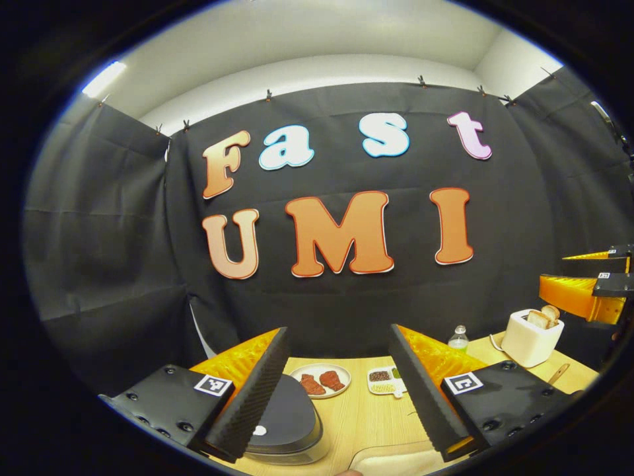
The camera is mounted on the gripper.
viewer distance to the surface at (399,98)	26.7 in
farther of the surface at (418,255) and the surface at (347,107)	the surface at (347,107)
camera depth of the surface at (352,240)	27.1 in
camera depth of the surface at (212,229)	33.5 in
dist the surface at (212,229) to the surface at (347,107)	32.8 in
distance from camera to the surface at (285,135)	30.9 in
